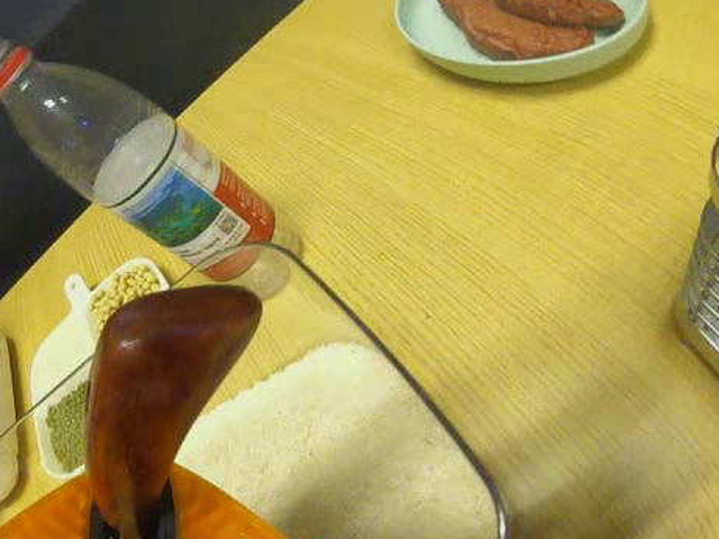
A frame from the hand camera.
1. I want to know how far the wooden table @ (530, 205) is from the camera. Give it in centimeters. Tell me briefly. It may not be in the frame, in which case answer "absent".
Around 26.0 centimetres.
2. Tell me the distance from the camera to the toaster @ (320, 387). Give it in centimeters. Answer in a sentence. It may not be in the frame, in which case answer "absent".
absent
3. how far away is the plastic bottle @ (139, 166) from the camera in this shot
Give it in centimeters. Tell me briefly. It may not be in the frame, in which case answer "absent".
20.9 centimetres from the camera.
